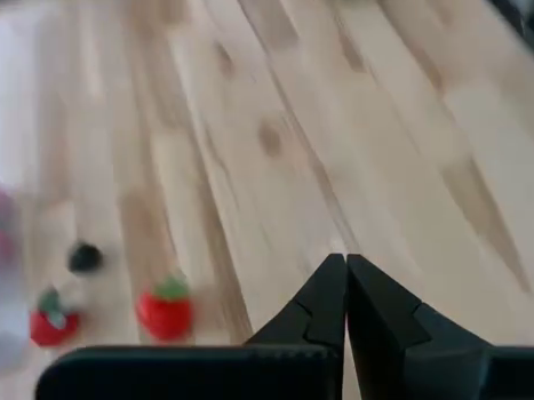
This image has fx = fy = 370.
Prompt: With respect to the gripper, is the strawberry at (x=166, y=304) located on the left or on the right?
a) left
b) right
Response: a

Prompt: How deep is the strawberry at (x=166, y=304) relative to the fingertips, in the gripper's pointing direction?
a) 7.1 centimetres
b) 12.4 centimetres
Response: b

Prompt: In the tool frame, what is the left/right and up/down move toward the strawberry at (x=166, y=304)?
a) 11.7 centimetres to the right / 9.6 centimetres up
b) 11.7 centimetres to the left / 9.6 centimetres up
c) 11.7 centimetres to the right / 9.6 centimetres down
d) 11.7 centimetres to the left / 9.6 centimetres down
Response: d

